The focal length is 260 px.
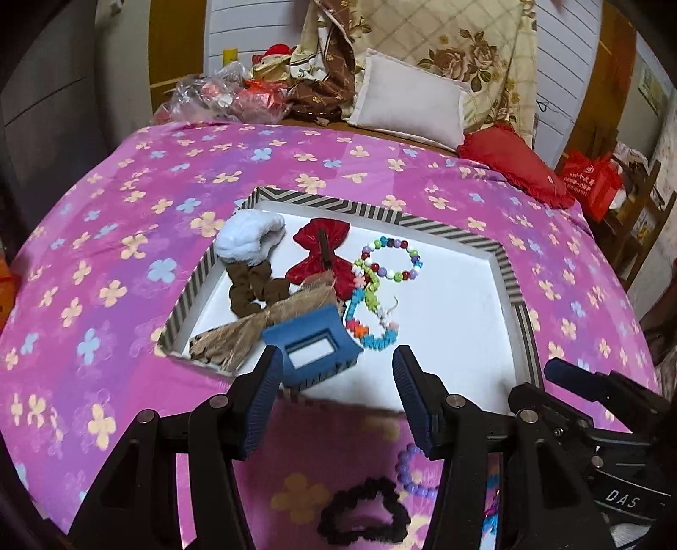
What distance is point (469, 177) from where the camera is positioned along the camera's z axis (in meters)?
0.489

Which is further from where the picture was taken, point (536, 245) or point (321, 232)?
point (536, 245)

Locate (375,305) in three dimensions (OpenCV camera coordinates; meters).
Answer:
(0.035, 0.020, 0.243)

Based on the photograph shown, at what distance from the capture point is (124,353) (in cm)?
17.7

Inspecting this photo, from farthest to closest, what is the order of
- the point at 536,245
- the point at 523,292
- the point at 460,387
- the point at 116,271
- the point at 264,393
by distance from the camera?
the point at 536,245, the point at 523,292, the point at 116,271, the point at 460,387, the point at 264,393

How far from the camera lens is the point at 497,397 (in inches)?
7.89

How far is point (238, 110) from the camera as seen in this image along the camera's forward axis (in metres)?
0.638

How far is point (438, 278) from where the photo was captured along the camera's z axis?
0.286 metres

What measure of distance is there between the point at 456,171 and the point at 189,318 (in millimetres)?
525

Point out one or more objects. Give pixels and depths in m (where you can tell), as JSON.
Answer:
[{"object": "multicoloured bead bracelet", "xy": [391, 264]}, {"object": "white striped-rim tray", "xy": [514, 296], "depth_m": 0.252}, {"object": "pink flowered bedspread", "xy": [127, 237], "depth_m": 0.267}]

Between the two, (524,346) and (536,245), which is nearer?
(524,346)

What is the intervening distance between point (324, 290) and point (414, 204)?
0.849ft

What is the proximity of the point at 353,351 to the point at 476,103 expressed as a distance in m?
1.070

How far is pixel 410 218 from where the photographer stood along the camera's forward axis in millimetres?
302

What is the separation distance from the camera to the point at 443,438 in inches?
2.52

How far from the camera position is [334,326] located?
0.202 metres

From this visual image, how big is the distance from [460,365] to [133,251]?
0.398 meters

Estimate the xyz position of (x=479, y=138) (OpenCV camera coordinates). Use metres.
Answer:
(0.471, -0.490, 0.683)
